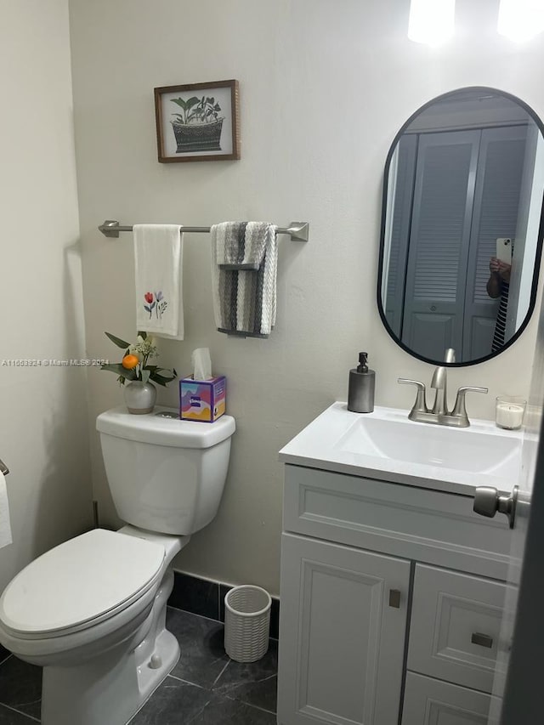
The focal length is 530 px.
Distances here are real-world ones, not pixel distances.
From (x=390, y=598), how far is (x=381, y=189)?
3.51ft

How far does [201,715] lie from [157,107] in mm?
1858

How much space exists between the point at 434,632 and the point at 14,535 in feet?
4.39

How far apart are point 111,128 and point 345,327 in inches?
41.4

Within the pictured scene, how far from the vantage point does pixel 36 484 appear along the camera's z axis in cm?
183

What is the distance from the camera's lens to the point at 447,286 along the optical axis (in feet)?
4.88

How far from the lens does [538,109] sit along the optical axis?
1317 millimetres

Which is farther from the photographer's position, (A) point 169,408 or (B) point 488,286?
(A) point 169,408

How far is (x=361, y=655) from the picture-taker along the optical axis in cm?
126

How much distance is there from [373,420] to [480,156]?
2.49 feet

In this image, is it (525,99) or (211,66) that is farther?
(211,66)

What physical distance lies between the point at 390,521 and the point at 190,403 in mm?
789

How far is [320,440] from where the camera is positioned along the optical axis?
133 cm

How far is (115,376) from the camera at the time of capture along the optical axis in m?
1.98

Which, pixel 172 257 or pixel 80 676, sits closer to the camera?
pixel 80 676

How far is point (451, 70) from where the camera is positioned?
54.2 inches

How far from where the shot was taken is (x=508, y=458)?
133 centimetres

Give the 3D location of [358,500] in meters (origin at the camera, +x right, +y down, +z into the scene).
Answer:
(0.20, 0.31, 1.21)

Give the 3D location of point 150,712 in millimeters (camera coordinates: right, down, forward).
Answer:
(-356, 1028, 1560)

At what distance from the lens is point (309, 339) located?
166 cm

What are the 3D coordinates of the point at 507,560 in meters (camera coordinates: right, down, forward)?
(0.48, 0.41, 1.09)
